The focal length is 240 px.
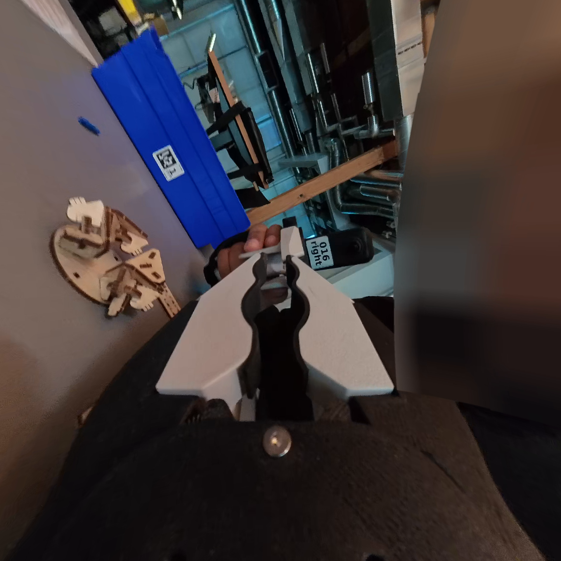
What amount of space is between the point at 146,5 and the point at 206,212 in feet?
18.32

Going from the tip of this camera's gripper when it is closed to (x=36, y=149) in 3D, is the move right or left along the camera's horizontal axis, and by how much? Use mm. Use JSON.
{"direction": "left", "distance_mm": 149}

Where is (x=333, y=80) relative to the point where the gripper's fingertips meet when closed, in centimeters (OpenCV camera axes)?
(84.9, -319.1, 361.4)

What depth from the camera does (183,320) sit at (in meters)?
0.09

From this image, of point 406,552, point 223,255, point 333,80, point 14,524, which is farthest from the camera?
point 333,80

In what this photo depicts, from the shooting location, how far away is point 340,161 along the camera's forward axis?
3.92m

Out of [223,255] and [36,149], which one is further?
[223,255]

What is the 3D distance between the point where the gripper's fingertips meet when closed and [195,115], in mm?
310

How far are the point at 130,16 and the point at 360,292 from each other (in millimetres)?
4332

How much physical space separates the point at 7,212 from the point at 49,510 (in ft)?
0.41

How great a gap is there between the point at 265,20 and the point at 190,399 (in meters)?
6.04

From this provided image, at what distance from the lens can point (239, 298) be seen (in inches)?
3.81

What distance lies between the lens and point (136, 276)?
0.13 meters

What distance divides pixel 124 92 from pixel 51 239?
323mm

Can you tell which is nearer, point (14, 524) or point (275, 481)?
point (275, 481)

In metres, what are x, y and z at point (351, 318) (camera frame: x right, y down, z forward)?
(0.027, 0.014, 0.088)

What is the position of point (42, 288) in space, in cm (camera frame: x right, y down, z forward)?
(-10.6, 0.4, 10.5)

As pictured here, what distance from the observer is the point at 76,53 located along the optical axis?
300mm

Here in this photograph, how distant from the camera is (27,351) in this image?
88 millimetres

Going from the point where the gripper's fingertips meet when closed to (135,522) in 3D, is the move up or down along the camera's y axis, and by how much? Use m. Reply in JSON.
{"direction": "down", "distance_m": 0.055}

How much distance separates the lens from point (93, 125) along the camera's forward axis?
24.4 cm

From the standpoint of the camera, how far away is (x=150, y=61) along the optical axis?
31.1 centimetres

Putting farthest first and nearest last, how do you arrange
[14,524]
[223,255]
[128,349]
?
[223,255] > [128,349] > [14,524]

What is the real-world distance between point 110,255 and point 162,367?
12.9 centimetres

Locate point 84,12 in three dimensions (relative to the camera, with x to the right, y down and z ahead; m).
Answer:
(-1.366, -1.868, 1.638)

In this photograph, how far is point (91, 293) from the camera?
128 millimetres

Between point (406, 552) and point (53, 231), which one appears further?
point (53, 231)
